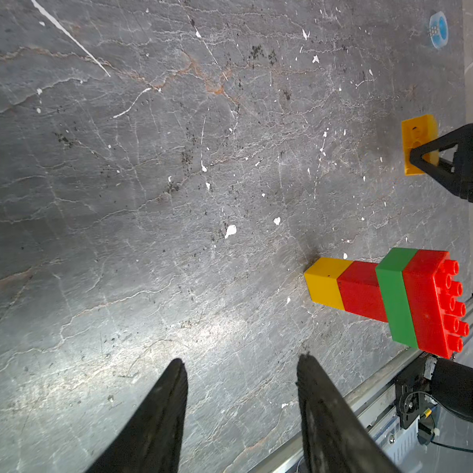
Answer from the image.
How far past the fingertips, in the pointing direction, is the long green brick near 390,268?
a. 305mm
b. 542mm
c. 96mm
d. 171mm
c
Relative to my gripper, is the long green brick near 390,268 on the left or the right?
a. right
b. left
a
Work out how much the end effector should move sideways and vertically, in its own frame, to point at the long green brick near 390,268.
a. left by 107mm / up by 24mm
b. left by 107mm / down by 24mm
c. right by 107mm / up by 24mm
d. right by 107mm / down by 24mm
d
